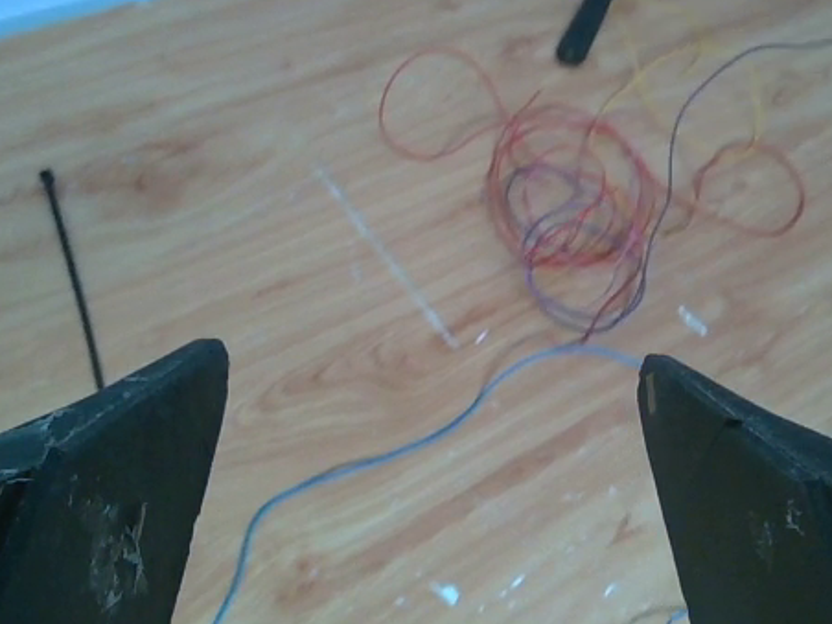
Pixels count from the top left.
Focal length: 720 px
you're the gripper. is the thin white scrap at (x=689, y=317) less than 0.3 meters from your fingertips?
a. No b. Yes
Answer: a
